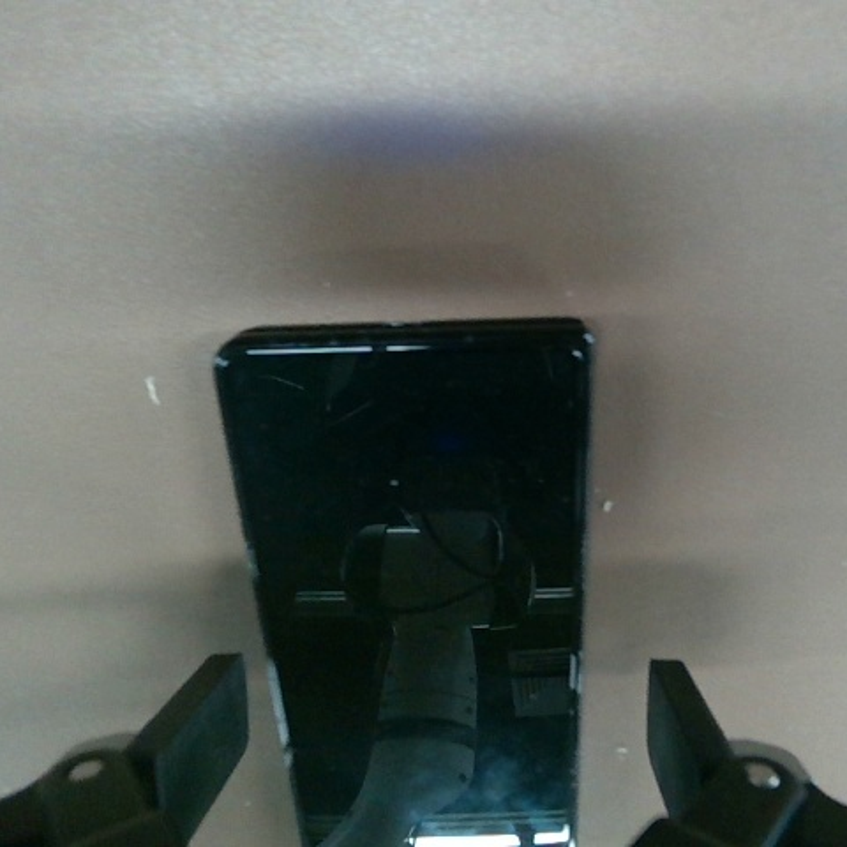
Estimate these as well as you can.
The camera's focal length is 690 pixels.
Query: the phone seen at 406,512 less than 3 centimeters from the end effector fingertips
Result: No
